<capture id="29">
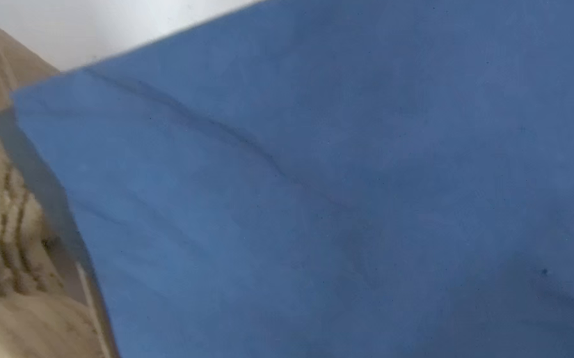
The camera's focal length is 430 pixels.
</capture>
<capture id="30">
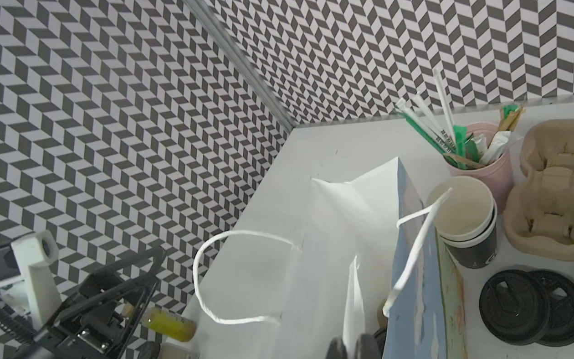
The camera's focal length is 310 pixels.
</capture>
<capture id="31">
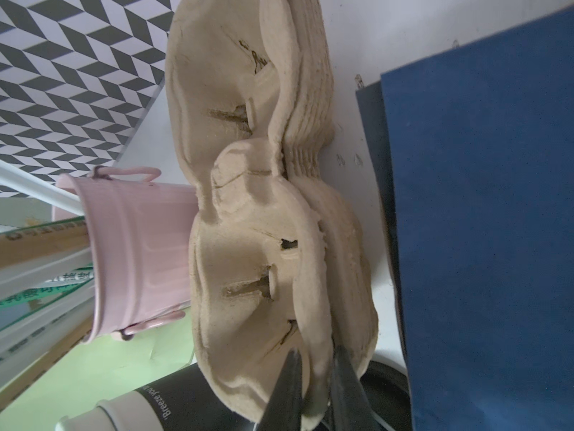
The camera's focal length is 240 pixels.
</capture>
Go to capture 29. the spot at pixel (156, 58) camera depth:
4 inches
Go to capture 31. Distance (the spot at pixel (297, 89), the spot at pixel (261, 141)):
1 inch
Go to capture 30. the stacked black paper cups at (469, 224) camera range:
14 inches
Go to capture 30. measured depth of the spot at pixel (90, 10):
28 inches
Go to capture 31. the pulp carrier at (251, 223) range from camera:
5 inches
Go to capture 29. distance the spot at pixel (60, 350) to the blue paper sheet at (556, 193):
5 inches
